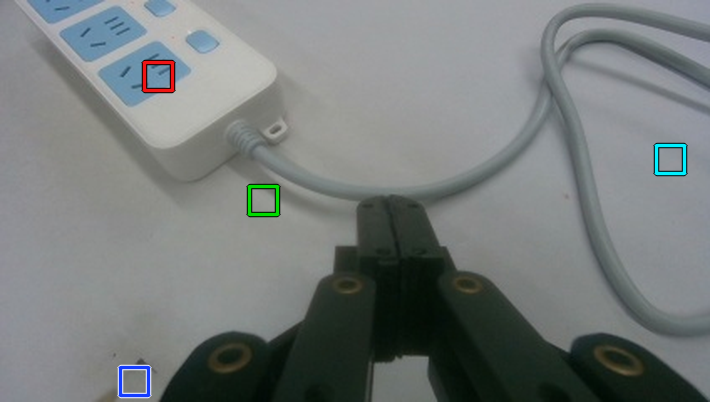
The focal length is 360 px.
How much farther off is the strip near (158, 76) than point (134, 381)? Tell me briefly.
Compared with point (134, 381), the strip near (158, 76) is farther from the lens by 3.6 centimetres.
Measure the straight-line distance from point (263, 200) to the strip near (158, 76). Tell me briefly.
The segment joining point (263, 200) and the strip near (158, 76) has a length of 7.9 centimetres.
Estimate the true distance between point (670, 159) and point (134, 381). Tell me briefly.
The distance of point (670, 159) from point (134, 381) is about 27.4 centimetres.
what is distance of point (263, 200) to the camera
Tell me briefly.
Looking through the camera, point (263, 200) is about 17.7 centimetres away.
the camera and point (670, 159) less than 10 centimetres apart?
No.
